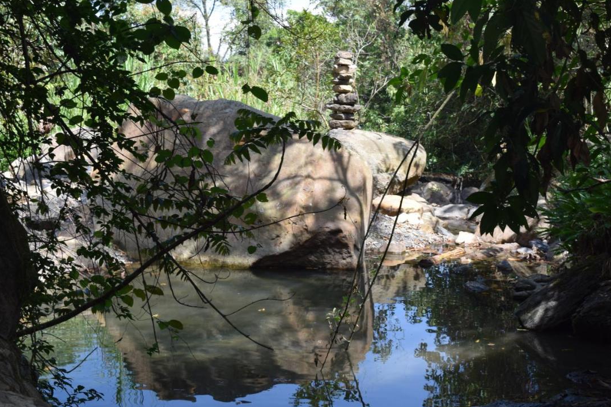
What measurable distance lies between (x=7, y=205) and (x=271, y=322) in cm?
347

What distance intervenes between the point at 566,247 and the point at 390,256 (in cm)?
425

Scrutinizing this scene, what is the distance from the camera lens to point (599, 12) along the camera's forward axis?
3.55 m

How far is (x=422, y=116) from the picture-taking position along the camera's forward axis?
18.4 meters

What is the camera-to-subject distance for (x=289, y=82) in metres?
18.2

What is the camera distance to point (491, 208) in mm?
1842

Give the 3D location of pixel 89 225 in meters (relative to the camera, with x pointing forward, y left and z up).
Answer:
(8.98, 2.75, -0.28)

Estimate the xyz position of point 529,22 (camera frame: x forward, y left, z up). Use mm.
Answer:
(1583, -509, 413)

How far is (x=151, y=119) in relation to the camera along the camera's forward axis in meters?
3.55

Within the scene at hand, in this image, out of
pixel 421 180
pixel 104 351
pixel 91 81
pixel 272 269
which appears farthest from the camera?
pixel 421 180

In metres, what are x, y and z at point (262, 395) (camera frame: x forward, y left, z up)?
(4.68, 0.29, -1.29)

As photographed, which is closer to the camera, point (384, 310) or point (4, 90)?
point (4, 90)

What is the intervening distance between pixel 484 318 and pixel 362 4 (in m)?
16.1

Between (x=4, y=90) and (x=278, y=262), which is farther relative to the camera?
(x=278, y=262)

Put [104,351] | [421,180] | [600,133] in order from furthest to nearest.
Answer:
[421,180] > [104,351] > [600,133]

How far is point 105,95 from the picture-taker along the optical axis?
3162 millimetres

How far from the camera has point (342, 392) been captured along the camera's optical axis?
15.5 feet

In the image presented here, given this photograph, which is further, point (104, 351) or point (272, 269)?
point (272, 269)

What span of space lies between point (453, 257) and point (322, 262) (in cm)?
253

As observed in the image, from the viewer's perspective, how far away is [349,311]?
7024mm

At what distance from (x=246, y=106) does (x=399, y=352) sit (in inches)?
238

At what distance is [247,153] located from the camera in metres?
3.20

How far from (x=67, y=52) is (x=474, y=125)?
14.5 m
